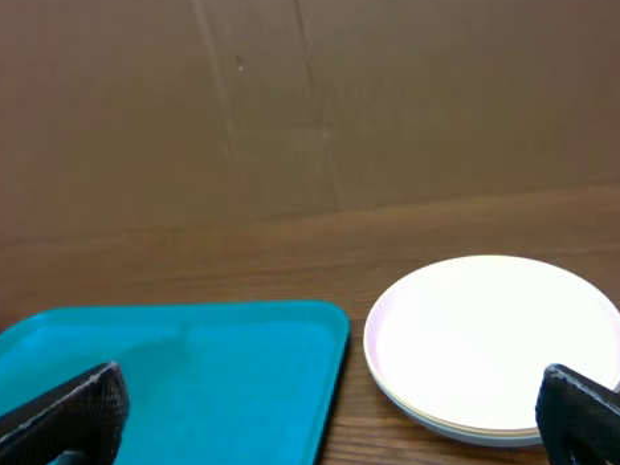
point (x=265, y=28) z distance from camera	57.4 cm.
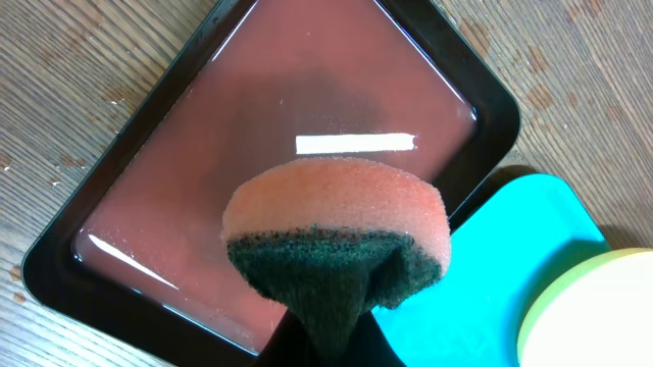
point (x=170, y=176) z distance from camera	21.5 cm.
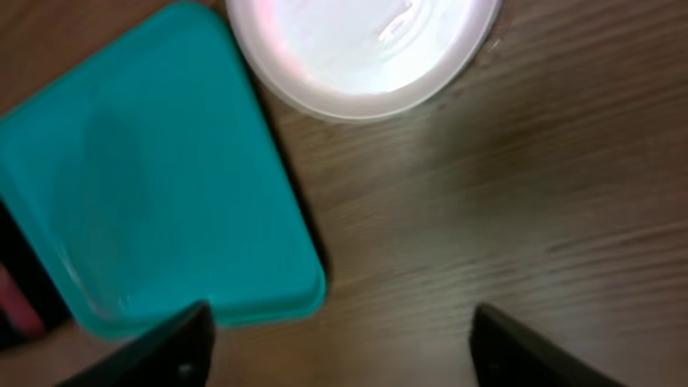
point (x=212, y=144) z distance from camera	33.5 cm.
